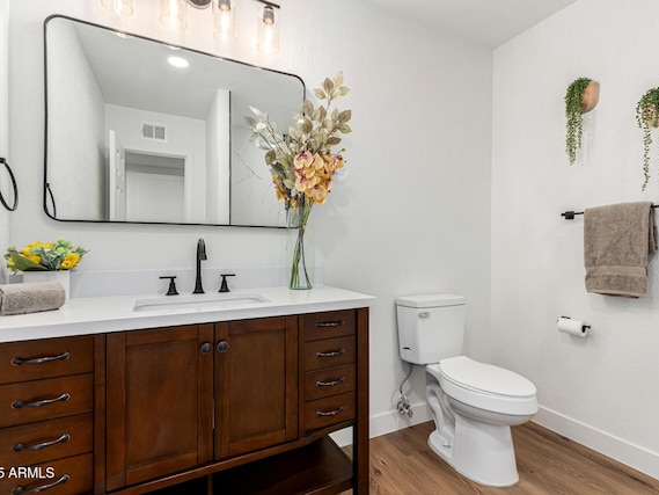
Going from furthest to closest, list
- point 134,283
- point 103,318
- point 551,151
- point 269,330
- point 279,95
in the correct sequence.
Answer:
point 551,151
point 279,95
point 134,283
point 269,330
point 103,318

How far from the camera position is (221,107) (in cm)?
172

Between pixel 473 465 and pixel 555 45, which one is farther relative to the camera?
pixel 555 45

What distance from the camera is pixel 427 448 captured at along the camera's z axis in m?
1.96

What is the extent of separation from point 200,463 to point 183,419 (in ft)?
0.54

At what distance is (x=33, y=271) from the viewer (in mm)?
1260

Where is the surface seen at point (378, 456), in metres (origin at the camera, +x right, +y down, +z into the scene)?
(0.26, 1.11, 1.88)

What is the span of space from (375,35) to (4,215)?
200cm

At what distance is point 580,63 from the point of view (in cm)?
200

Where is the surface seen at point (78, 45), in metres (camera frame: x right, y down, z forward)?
(-1.01, -0.81, 1.48)

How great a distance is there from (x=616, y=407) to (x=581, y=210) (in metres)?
1.07

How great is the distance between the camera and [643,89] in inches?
67.6

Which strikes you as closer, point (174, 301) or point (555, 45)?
point (174, 301)

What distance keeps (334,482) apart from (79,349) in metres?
1.07

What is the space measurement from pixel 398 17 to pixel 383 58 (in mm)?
292

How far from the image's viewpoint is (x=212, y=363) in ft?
3.88

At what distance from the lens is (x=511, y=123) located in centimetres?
240

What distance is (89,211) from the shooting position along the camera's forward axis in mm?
1484

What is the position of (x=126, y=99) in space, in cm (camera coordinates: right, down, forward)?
(-87, -64, 156)

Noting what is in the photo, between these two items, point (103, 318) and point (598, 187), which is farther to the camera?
point (598, 187)

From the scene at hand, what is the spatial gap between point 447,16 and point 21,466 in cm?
279

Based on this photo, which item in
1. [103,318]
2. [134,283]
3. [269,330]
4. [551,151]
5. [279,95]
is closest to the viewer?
[103,318]

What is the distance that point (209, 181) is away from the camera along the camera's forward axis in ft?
5.53
